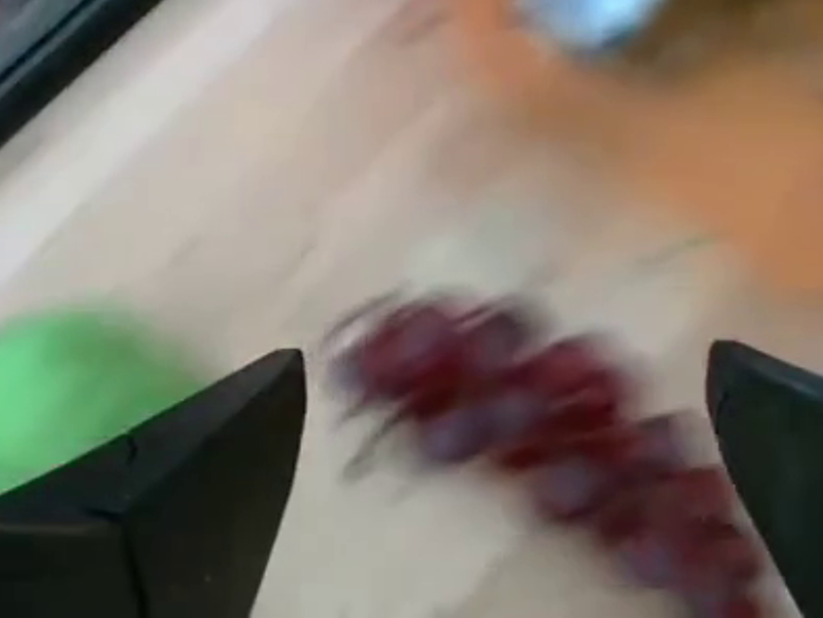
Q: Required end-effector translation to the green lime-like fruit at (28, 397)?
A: Left: 13cm; down: 5cm; forward: 7cm
